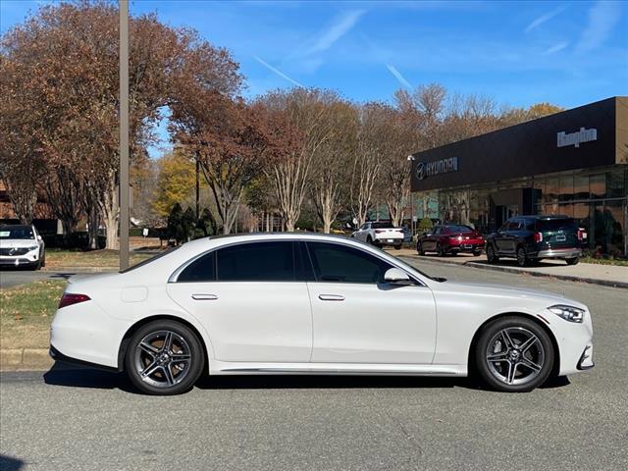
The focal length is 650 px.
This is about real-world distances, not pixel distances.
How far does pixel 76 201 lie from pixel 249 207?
70.7 ft

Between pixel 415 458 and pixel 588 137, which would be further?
pixel 588 137

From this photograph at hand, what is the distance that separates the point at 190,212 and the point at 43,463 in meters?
40.2

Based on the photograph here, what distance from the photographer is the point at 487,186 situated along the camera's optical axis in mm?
38125

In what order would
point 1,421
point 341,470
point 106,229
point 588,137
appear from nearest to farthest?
point 341,470
point 1,421
point 588,137
point 106,229

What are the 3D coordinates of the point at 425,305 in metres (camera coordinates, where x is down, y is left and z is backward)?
(0.66, -1.05, -6.11)

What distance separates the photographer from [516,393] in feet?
20.4

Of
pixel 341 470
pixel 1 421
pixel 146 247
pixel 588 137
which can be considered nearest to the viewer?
pixel 341 470

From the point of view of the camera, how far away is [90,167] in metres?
27.8

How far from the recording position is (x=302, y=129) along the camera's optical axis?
45938 millimetres

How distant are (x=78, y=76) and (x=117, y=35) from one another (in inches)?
103

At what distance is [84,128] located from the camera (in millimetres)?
27094

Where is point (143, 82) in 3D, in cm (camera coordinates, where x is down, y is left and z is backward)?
(-693, 773, -2930)

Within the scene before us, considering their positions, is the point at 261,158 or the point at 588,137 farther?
the point at 261,158

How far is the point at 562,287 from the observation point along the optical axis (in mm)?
16656

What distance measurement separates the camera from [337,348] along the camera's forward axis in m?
6.04

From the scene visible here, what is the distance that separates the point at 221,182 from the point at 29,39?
1359cm

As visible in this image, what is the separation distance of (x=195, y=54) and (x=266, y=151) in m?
8.41

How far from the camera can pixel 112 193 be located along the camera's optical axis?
32.7 m

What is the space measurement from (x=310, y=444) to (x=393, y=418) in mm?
942

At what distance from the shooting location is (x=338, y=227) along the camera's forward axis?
77.4 meters

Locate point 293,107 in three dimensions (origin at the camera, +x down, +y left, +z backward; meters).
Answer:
(-9.05, 1.42, -45.59)

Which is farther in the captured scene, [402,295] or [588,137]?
[588,137]
